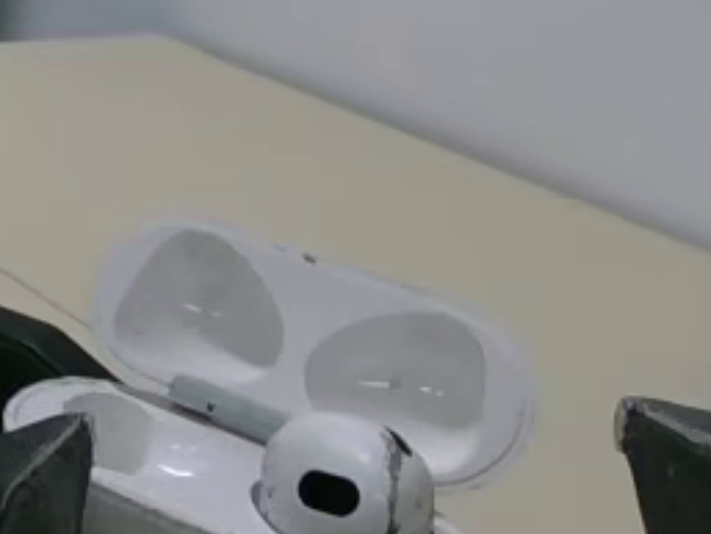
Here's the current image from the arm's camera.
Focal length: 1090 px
So how far away from us is the surface at 510,145 in this picture? Report lengths in mm. Return JSON.
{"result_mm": 793}
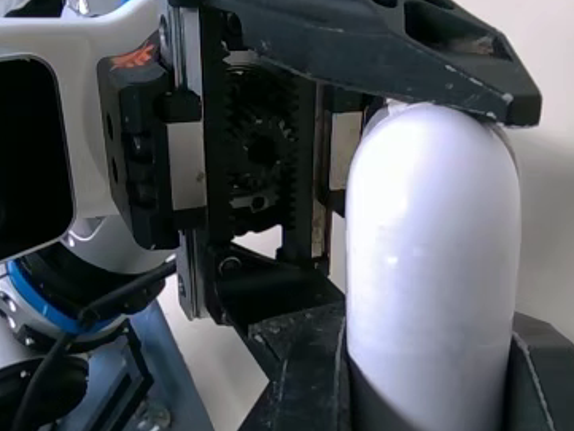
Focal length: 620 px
So how far away from us is the surface at 283,3 in this picture? Report lengths in mm. Return JSON.
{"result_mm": 98}
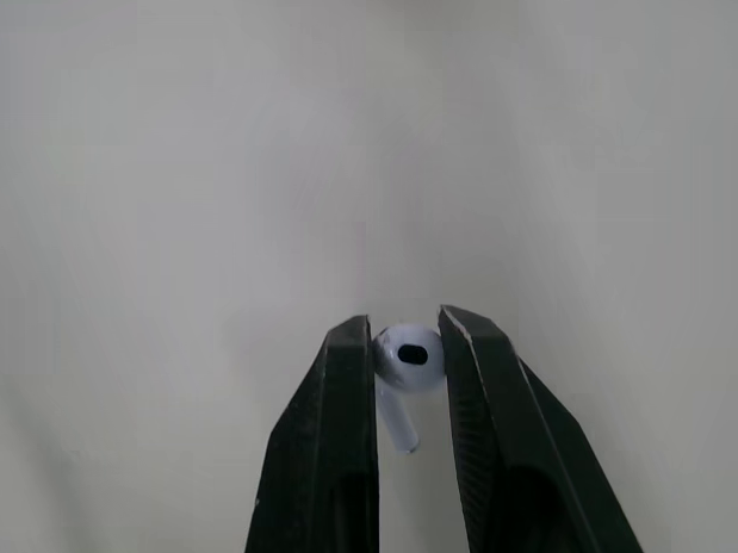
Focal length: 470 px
So how far away from us is the surface at 596,467 in this picture? Report lengths in mm. Return JSON.
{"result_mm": 61}
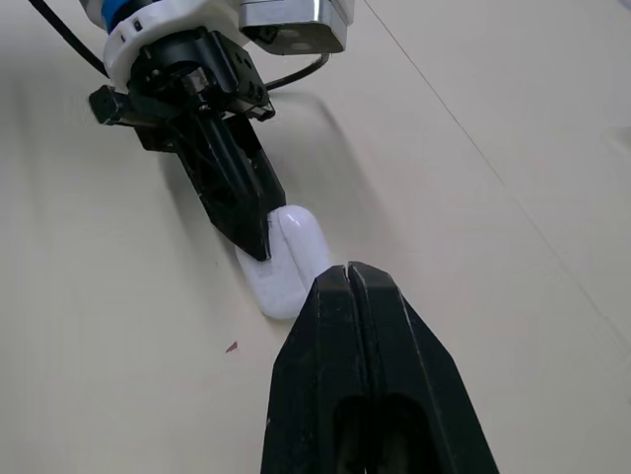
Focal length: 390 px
So how far away from us is the surface at 254,33 in this picture? Report lengths in mm. Return JSON.
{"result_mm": 165}
